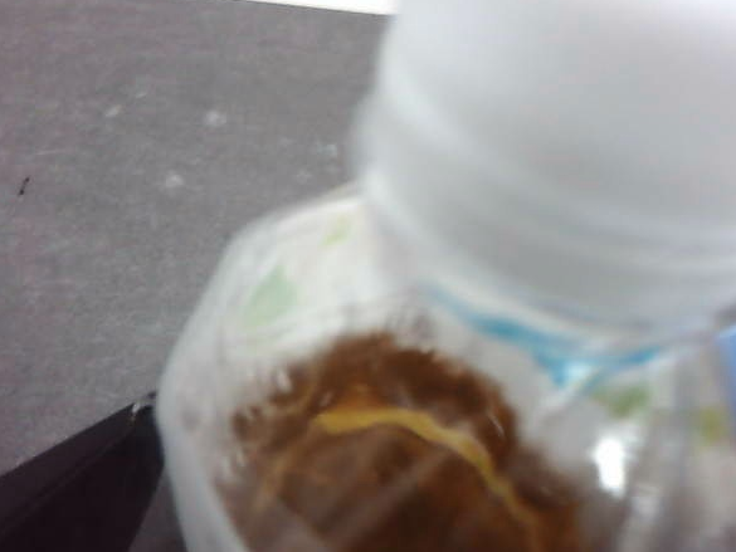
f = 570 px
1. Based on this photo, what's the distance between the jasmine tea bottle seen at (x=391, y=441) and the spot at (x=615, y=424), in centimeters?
Best guess: 9.0 cm.
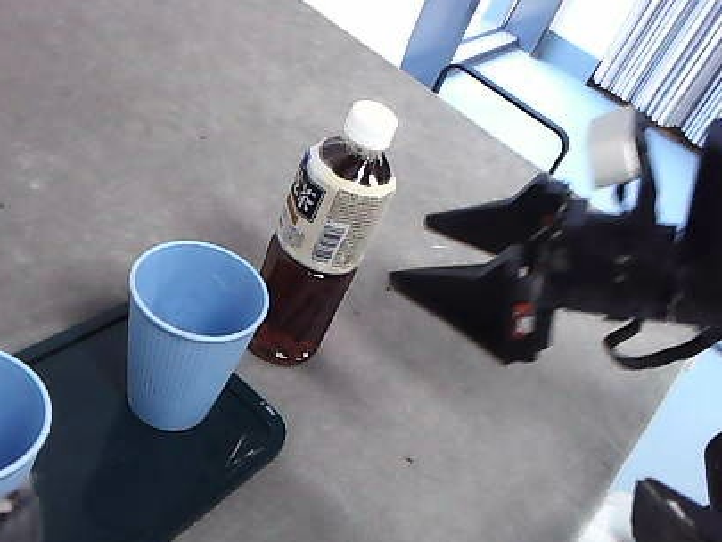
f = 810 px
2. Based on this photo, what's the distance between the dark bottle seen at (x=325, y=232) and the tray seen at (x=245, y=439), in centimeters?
Best guess: 15.4 cm.
